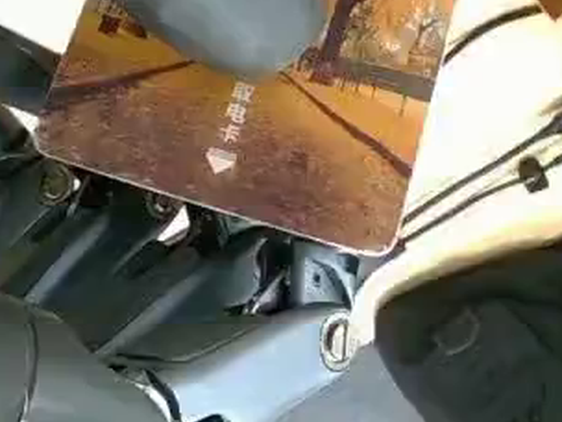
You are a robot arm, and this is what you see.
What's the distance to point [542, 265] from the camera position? 61.4 centimetres
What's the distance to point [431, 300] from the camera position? 61.4 centimetres
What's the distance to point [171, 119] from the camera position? 11.9 centimetres
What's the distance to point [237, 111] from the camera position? 12.0 centimetres
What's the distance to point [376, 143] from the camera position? 12.3 centimetres
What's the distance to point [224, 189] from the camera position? 11.9 centimetres
